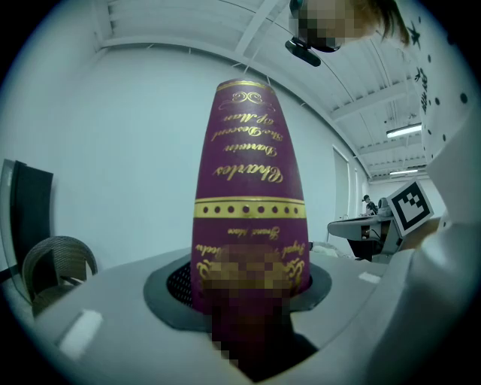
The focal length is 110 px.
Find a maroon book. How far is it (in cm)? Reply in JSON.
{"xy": [249, 199], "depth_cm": 6.0}
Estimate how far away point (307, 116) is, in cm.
138.2
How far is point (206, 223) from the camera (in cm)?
6.3
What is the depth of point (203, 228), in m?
0.06
